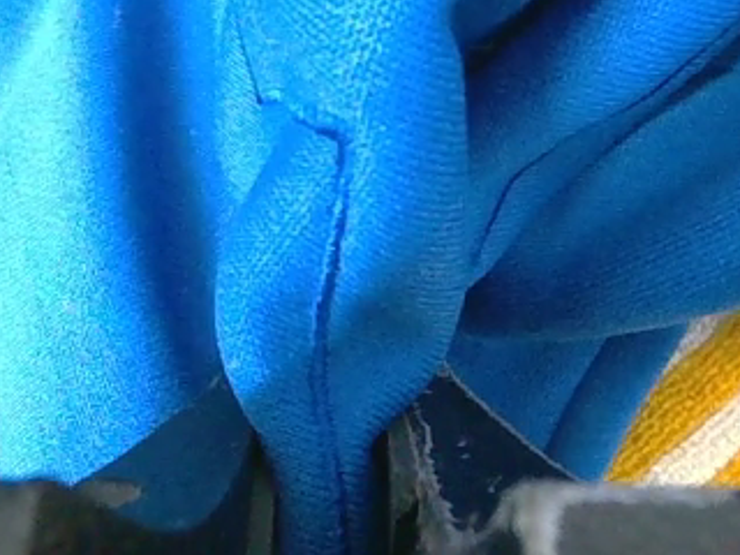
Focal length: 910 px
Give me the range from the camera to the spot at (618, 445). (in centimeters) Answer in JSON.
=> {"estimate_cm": 15.3}
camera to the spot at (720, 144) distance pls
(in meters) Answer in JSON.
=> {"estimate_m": 0.129}
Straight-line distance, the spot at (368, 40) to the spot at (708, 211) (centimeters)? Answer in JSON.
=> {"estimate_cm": 5.6}
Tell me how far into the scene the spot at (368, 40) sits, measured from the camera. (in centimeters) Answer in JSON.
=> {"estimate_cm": 9.8}
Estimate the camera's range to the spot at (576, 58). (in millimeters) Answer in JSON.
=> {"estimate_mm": 123}
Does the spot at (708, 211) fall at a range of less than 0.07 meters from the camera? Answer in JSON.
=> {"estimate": false}
